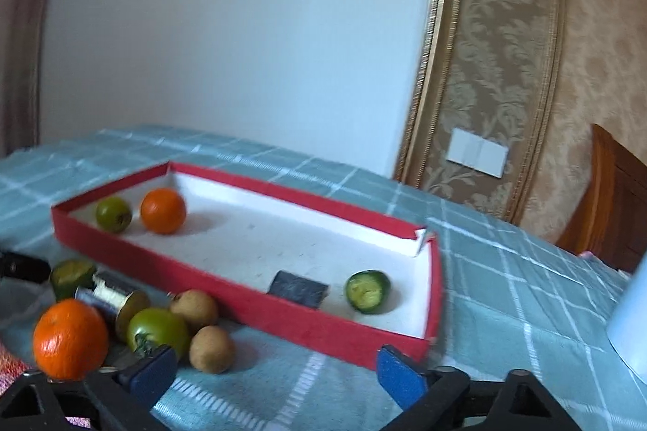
the cut green cucumber stub at (368, 289) camera depth - 24.3 centimeters
true width of the cut green cucumber stub at (368, 289) - 3.1 centimeters
the small brown fruit at (211, 347) width, estimated - 2.4 centimeters
farther object (the small brown fruit at (211, 347) | the orange at (71, 333)) - the small brown fruit
distance the cut green cucumber stub at (368, 289) to the red tray at (247, 229) - 14.4 centimeters
the red tray depth (from camera) - 33.8 centimeters
